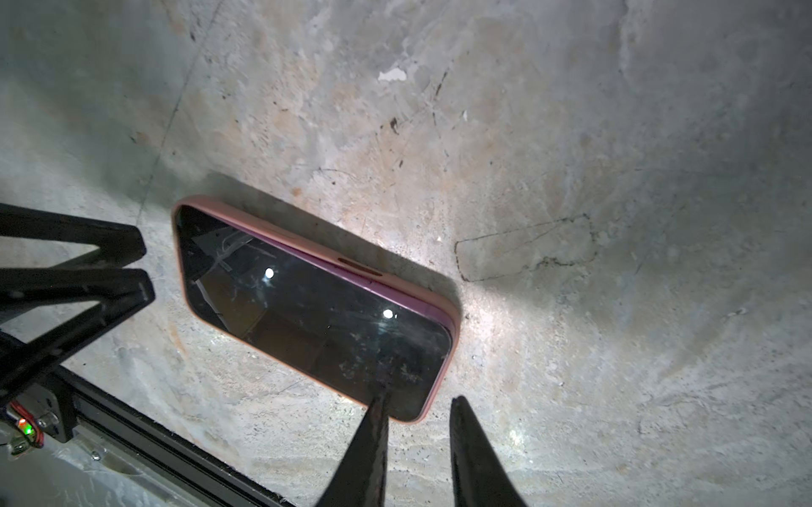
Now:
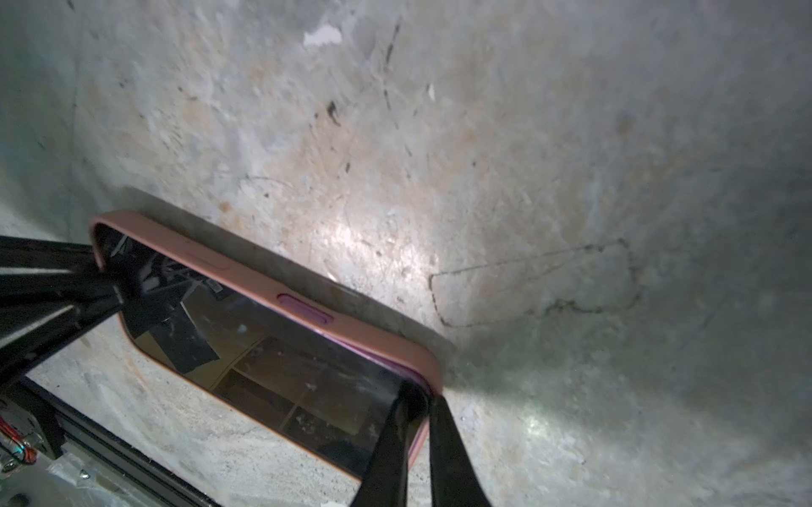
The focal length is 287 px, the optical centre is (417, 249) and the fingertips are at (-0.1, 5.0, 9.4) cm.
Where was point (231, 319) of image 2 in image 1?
[289, 282]
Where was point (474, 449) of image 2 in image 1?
[482, 383]
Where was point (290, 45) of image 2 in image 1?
[368, 79]
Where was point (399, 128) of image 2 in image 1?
[441, 138]
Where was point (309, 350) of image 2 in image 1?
[357, 304]
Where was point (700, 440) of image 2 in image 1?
[640, 356]
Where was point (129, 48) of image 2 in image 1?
[237, 71]
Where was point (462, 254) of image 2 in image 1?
[479, 226]
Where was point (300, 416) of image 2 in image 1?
[342, 364]
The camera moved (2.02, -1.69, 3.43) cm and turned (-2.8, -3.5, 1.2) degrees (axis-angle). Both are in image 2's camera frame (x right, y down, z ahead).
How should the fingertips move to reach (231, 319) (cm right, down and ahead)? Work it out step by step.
Same point in image 1: (289, 282)
Lens distortion: small
With the camera's turn undone = (289, 282) rotated by (2.8, 3.5, -1.2) degrees = (311, 270)
Disparity in x = 311 - 231 = 80 px
Pixels from centre = 311 - 417 = -106 px
Depth = (focal length * move right - pixels from centre * move ahead) / disparity = (287 * 2.02 - (-106) * 3.43) / 80 = (579.74 - (-363.58)) / 80 = 943.32 / 80 = 11.8 cm
Right of the camera ~ -7.7 cm
Down from the camera ~ 2.7 cm
From the fingertips = (right, down, depth) - fingertips = (-7.7, 2.7, 11.8) - (-0.1, 5.0, 9.4) = (-7.6, -2.3, 2.4) cm
Between the fingers? no
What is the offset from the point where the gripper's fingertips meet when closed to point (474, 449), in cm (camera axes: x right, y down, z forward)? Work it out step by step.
Same point in image 1: (482, 383)
Lens distortion: small
With the camera's turn undone = (482, 383) rotated by (2.8, 3.5, -1.2) degrees = (502, 367)
Disparity in y = 367 - 449 = -82 px
Pixels from centre = 367 - 249 = 118 px
Depth = (focal length * move down - pixels from centre * move ahead) / disparity = (287 * (-1.69) - 118 * 3.43) / (-82) = (-485.03 - 404.74) / (-82) = -889.77 / (-82) = 10.9 cm
Right of the camera ~ 2.2 cm
Down from the camera ~ 7.1 cm
From the fingertips = (right, down, depth) - fingertips = (2.2, 7.1, 10.9) - (-0.1, 5.0, 9.4) = (2.3, 2.1, 1.5) cm
Between the fingers? no
